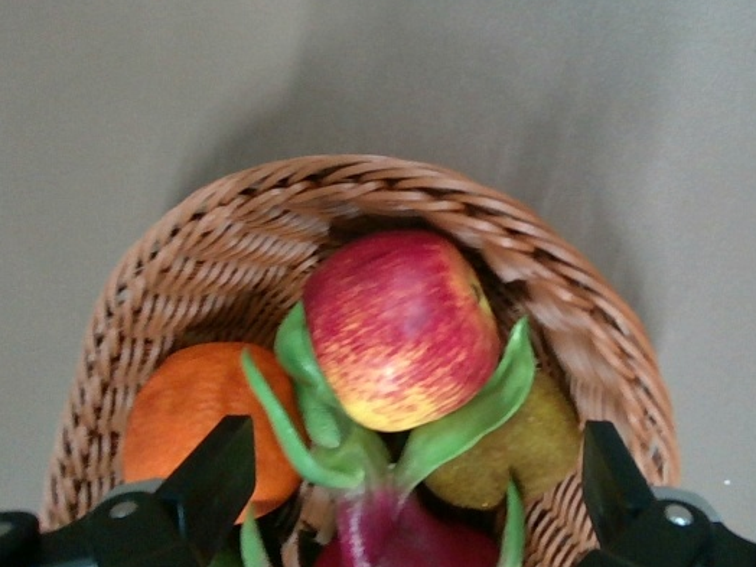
To grab the orange at (198, 385) from the side while staying clear of the red apple at (403, 332), approach from its right or left side, camera's view?
left

With zero at the image's left edge, would a horizontal ruler reading at the orange at (198, 385) exceed one at the red apple at (403, 332)?
no

